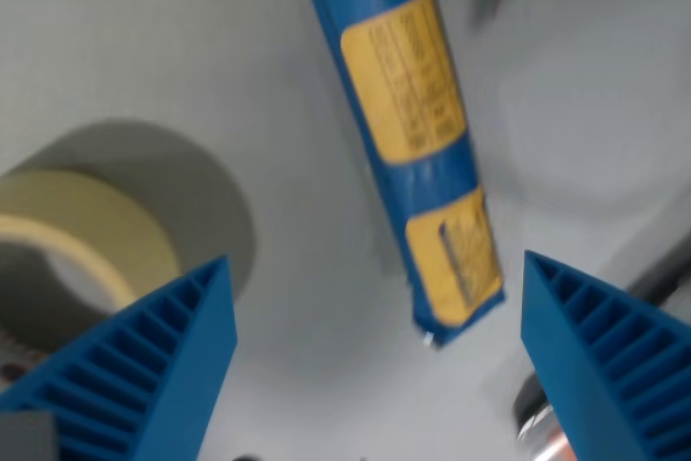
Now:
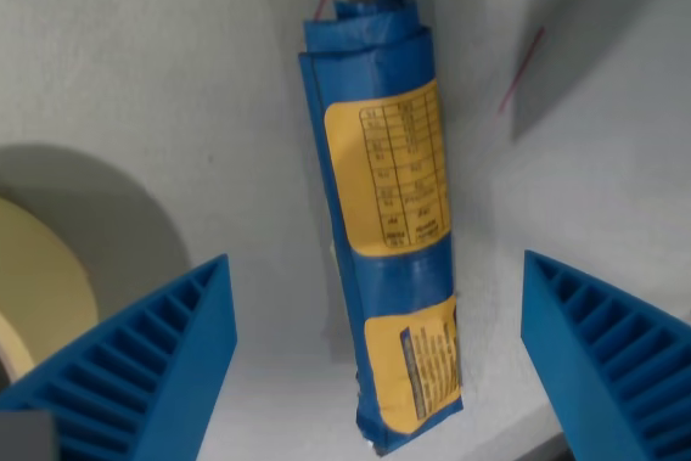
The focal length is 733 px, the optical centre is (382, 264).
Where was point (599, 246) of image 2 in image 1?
[605, 127]
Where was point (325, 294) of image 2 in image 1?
[367, 214]
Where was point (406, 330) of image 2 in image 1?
[443, 224]
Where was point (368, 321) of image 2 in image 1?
[408, 224]
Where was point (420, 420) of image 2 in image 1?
[468, 310]
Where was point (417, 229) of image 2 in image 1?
[436, 129]
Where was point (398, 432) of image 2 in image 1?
[451, 326]
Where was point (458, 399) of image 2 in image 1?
[500, 288]
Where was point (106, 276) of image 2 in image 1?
[176, 229]
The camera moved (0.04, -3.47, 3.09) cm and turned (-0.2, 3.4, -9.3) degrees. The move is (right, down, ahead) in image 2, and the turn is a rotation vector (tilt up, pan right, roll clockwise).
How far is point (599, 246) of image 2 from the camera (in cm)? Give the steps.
In image 1: (605, 127)
Lens distortion: small
Without the rotation = (605, 127) rotated by (0.2, -3.4, 9.3) degrees = (578, 160)
Parallax in y = 160 - 246 = -86 px
Pixels from centre = 160 - 264 = -104 px
Depth = (focal length * move down - pixels from centre * move ahead) / parallax = (733 * (-3.47) - (-104) * 3.09) / (-86) = (-2543.51 - (-321.36)) / (-86) = -2222.15 / (-86) = 25.8 cm
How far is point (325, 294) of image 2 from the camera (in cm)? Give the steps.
In image 1: (367, 214)
Lens distortion: small
Without the rotation = (367, 214) rotated by (0.2, -3.4, 9.3) degrees = (332, 206)
Parallax in y = 206 - 294 = -88 px
Pixels from centre = 206 - 264 = -58 px
Depth = (focal length * move down - pixels from centre * move ahead) / parallax = (733 * (-3.47) - (-58) * 3.09) / (-88) = (-2543.51 - (-179.22)) / (-88) = -2364.29 / (-88) = 26.9 cm
